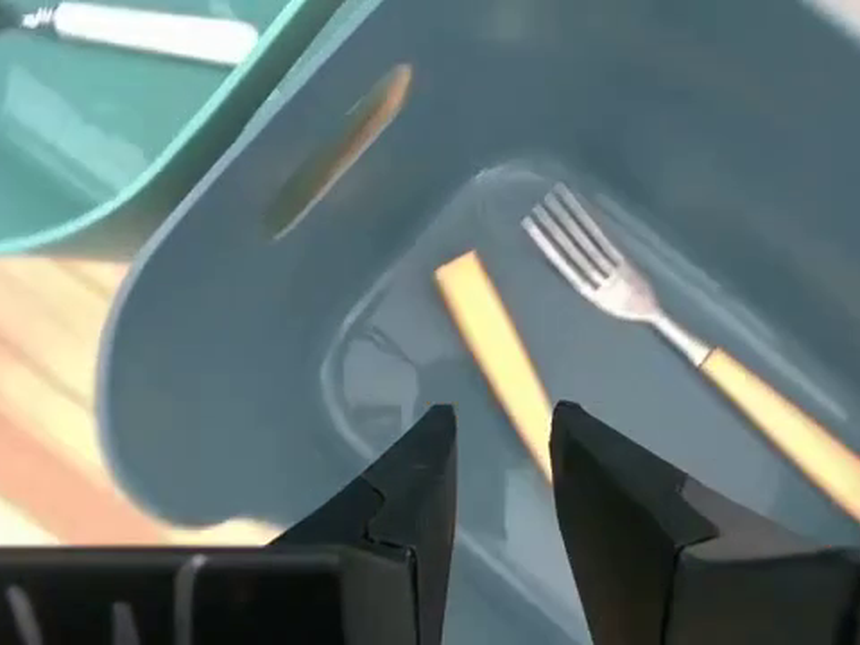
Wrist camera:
- what's the forward distance to the orange handle located at (x=830, y=464) from the fingertips along the gripper's axis
Round it. Don't use digits.
- Ten centimetres.
- How far in the gripper's pointing direction does the teal bin located at (x=61, y=133) lie beyond the fingertips? Round it. Don't use digits.
- Seventeen centimetres.
- Which side of the fingers is the teal bin located at (x=61, y=133) on, and how far over? Round it. Don't use digits.
- Eighteen centimetres left.
- To point the jaws dead-on at the orange handle located at (x=830, y=464), how much should they move horizontally and vertically in the end effector's frame? Round it. Don't use digits.
- Fourteen centimetres right; eight centimetres down.
- Find the gripper-frame vertical offset from the pointing axis to the teal bin located at (x=61, y=133). Round it. Don't use digits.
- Five centimetres up.
